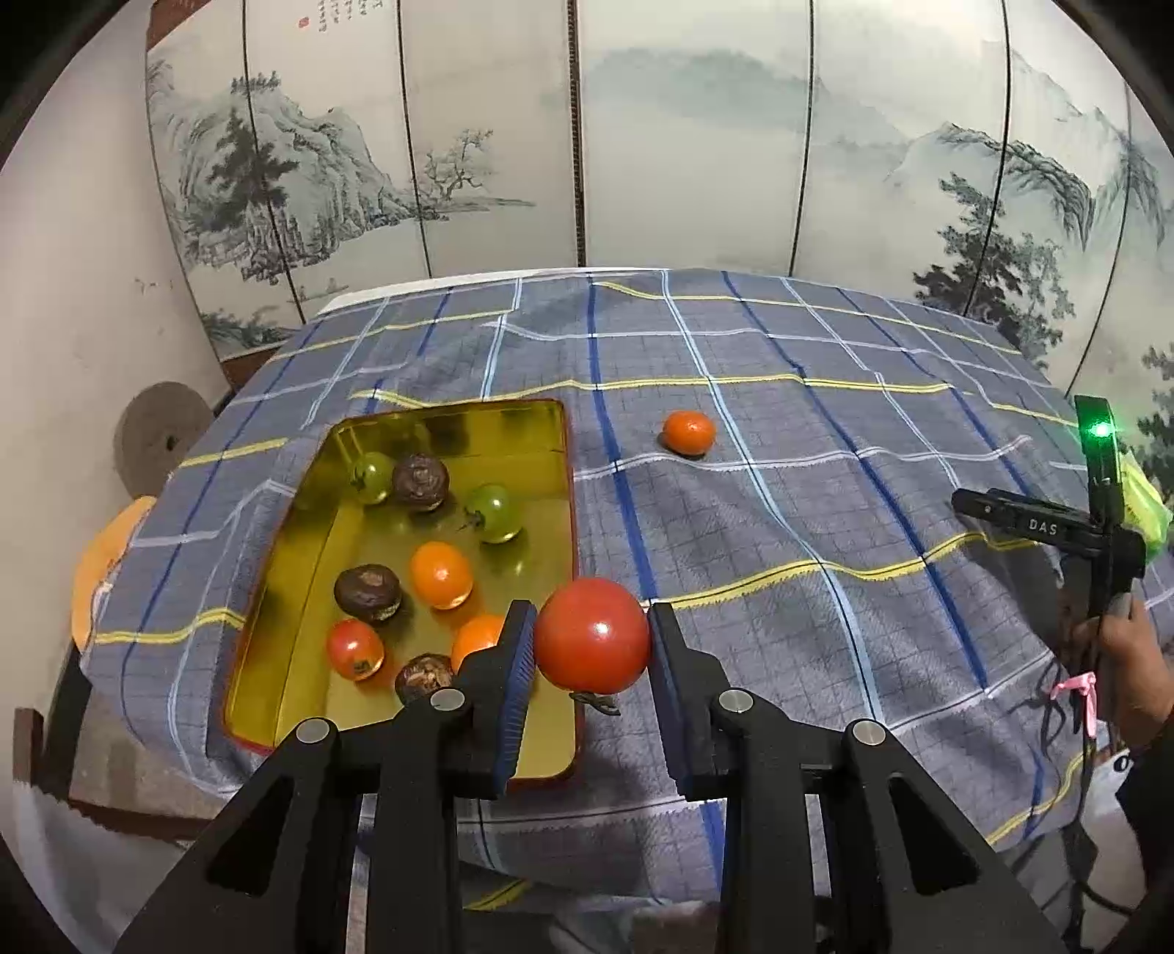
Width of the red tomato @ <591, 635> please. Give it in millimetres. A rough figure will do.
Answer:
About 27 millimetres, judging by the image.
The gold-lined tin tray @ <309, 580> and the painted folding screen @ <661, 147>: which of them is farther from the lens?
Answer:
The painted folding screen is further.
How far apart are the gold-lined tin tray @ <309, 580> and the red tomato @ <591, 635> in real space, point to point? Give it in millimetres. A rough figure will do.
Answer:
~235 millimetres
